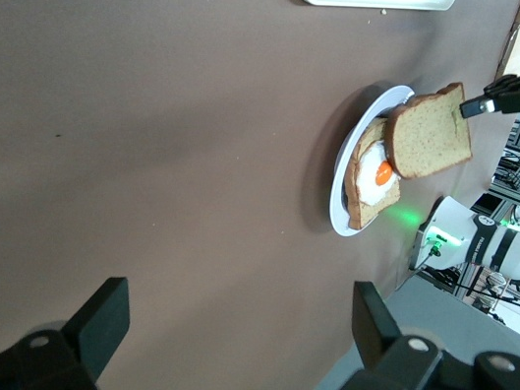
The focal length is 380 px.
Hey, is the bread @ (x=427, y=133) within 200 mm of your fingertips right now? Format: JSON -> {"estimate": false}
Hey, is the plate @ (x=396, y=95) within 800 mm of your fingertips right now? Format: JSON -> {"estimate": true}
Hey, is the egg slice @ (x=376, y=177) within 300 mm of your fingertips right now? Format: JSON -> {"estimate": false}
